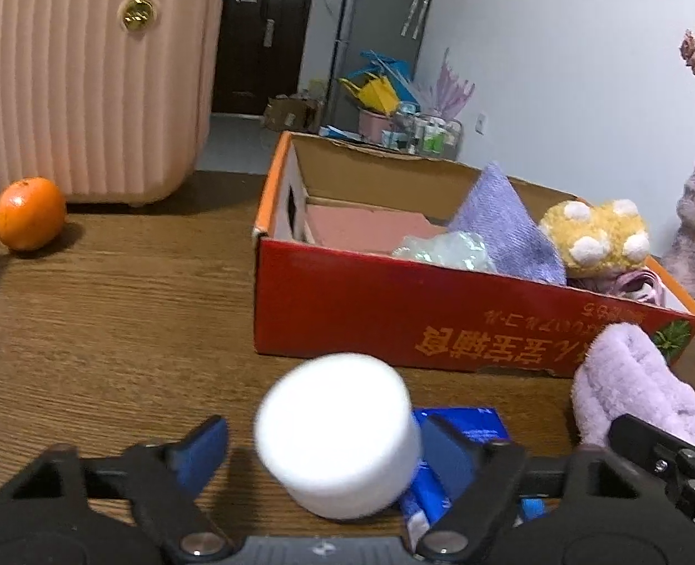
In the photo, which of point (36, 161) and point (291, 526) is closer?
point (291, 526)

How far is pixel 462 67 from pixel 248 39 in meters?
2.922

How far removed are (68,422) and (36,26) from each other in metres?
0.308

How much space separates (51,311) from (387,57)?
2.847 metres

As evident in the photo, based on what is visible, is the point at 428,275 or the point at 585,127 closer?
the point at 428,275

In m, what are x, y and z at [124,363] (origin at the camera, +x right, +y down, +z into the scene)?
(-0.116, 0.041, 0.193)

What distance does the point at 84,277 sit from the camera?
0.246m

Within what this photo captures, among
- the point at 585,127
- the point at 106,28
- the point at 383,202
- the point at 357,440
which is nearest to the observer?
the point at 357,440

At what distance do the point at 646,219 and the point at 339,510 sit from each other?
0.997 m

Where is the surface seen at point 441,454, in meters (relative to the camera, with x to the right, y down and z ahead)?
(0.030, 0.052, 0.118)

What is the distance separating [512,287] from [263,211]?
12.9 cm

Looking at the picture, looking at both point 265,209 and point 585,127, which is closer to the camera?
point 265,209

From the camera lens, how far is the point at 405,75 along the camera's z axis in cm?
222.3

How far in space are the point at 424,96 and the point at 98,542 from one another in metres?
2.662

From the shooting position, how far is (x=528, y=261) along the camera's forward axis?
0.261m

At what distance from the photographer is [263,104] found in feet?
13.898

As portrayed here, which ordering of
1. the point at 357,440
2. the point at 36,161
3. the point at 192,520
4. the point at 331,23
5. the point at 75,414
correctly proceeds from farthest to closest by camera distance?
the point at 331,23 > the point at 36,161 > the point at 75,414 > the point at 357,440 > the point at 192,520

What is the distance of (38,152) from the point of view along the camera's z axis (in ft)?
0.907

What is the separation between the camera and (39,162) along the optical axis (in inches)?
11.08

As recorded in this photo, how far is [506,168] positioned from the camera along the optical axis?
1.451 m

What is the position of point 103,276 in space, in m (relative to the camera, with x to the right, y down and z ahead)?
(-0.166, -0.007, 0.251)

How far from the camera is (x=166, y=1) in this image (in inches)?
9.35

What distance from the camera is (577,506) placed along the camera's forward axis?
0.061 m
